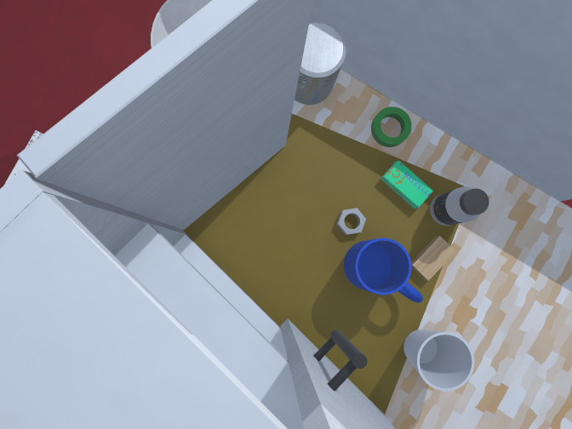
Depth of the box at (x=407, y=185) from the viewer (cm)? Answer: 72.4 cm
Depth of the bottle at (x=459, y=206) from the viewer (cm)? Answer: 65.4 cm
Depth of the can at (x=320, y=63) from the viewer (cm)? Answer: 62.9 cm
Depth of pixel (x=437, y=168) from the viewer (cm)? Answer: 75.0 cm
